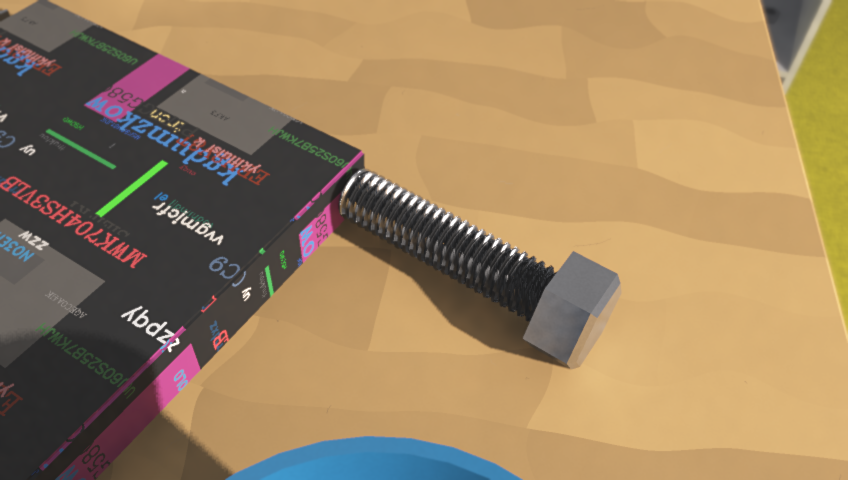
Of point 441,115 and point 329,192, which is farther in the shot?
point 441,115

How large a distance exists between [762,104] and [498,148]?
12.1 cm

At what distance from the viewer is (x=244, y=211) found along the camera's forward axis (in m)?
0.256

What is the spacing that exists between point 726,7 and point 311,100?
213 millimetres

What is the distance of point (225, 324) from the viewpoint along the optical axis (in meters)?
0.245

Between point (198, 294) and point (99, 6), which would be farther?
point (99, 6)

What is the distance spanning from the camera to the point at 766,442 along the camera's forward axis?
23.4cm

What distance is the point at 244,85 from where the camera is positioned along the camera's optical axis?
13.15 inches

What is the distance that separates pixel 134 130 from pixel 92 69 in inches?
1.64

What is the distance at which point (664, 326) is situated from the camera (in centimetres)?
26.1

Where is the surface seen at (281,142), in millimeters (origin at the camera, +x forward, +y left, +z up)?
(277, 51, 35)

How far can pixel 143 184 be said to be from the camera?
0.262m

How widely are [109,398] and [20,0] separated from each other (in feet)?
0.809

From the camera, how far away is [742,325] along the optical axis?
0.859ft

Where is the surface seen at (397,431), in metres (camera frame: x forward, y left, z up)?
(0.233, 0.008, -0.057)

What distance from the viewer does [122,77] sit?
29.8 cm

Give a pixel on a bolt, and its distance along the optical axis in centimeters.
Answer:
(491, 266), 24.6 centimeters
